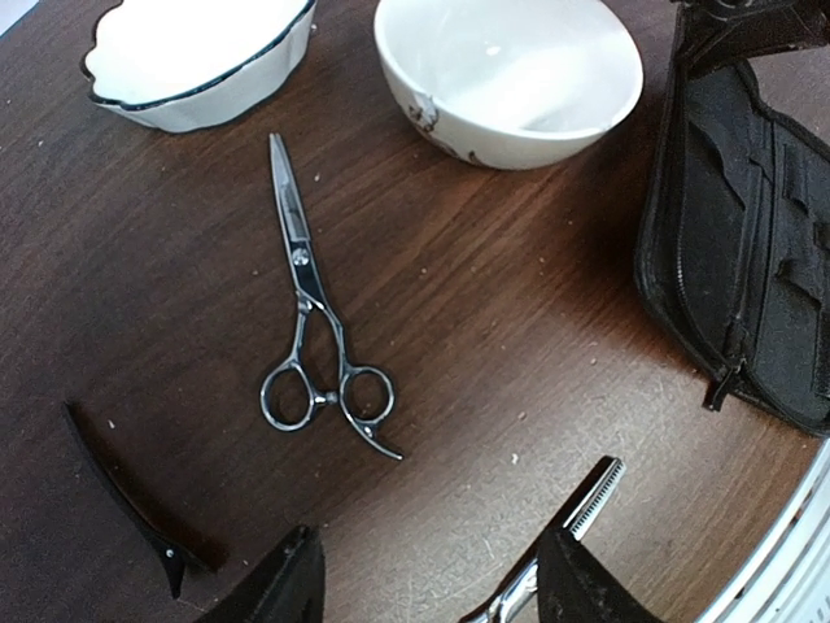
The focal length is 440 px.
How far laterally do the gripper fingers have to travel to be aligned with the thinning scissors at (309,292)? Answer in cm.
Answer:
left by 5 cm
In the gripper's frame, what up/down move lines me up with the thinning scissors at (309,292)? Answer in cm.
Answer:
up by 2 cm
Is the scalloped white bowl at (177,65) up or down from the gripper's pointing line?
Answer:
up
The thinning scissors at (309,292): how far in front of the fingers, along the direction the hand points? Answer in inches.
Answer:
approx. 4 in
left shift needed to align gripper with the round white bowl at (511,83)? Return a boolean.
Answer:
false
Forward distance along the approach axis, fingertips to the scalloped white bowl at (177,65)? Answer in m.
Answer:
approx. 0.18 m
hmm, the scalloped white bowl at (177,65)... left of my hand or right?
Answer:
left
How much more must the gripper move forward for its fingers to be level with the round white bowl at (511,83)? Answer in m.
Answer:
approx. 0.18 m
